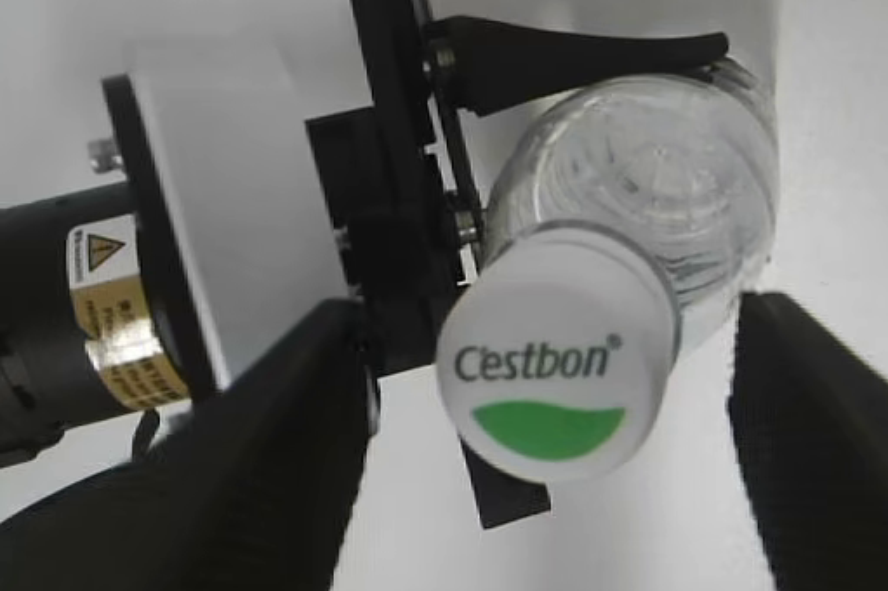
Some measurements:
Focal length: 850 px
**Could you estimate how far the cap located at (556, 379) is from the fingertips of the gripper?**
~0.008 metres

